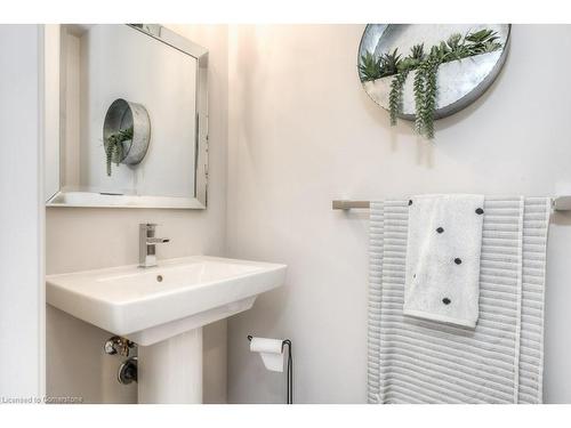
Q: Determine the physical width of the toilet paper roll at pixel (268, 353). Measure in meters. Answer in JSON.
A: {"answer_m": 0.09}
